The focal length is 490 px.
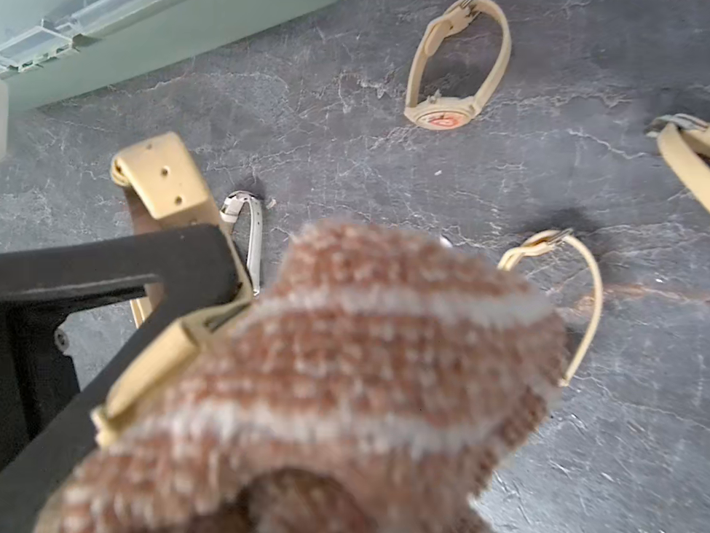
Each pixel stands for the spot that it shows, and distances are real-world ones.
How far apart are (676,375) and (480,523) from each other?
0.191 metres

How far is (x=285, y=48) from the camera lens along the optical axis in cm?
36.0

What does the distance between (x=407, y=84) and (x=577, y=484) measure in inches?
8.42

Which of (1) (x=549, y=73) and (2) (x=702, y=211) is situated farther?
(1) (x=549, y=73)

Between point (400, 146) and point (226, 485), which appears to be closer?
point (226, 485)

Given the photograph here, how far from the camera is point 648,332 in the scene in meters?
0.251

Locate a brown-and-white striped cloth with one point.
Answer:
[329, 374]

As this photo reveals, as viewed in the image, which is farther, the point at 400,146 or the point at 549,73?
the point at 400,146

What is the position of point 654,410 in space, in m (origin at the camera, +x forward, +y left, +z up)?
(0.251, -0.124, -0.055)

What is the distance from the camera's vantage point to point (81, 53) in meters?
0.339

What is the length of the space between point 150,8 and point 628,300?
0.311m

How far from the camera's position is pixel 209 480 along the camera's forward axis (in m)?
0.063

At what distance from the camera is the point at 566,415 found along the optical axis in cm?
26.8

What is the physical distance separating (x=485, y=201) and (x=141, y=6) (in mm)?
246

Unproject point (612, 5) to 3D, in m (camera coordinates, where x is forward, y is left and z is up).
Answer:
(0.254, -0.122, 0.120)

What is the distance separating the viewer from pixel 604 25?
0.256 meters

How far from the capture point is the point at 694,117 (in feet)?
0.784

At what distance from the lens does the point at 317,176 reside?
345 mm
